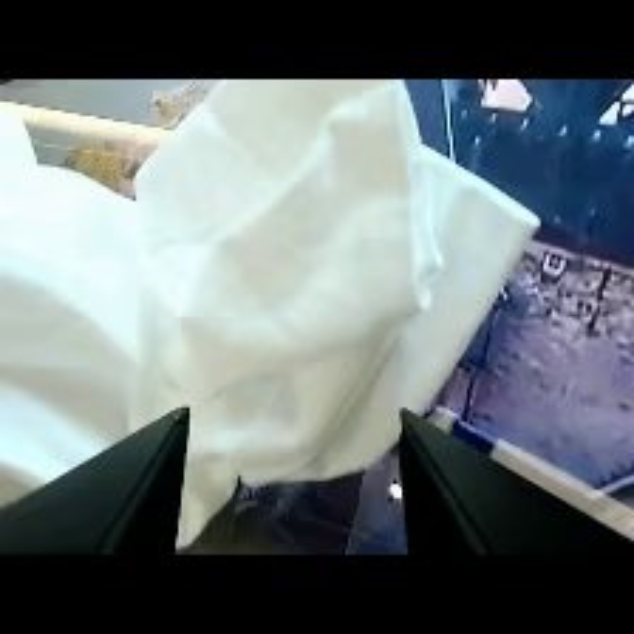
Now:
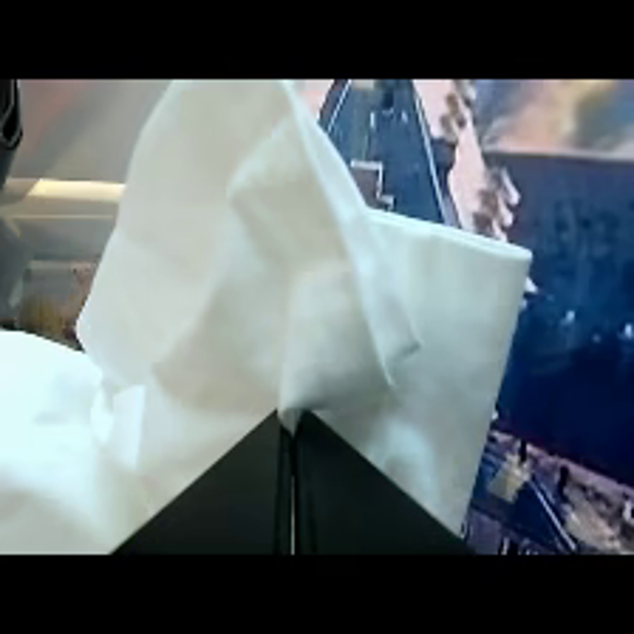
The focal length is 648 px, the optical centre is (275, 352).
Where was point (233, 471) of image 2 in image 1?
on the gripper
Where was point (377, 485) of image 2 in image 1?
on the gripper
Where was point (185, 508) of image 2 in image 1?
on the gripper
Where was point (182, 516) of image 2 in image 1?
on the gripper
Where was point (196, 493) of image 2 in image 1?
on the gripper
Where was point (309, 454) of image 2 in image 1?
on the gripper
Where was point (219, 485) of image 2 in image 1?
on the gripper
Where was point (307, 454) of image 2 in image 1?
on the gripper
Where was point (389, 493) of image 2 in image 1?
on the gripper
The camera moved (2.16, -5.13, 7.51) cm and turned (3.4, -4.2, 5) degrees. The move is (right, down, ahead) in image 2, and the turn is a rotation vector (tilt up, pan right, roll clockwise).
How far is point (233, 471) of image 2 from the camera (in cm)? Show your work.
Match in image 1: it moves with the camera, so can't triangulate
Depth by eye ≈ 12.6 cm
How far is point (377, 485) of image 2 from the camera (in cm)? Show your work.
Match in image 1: it moves with the camera, so can't triangulate
Depth by eye ≈ 12.0 cm
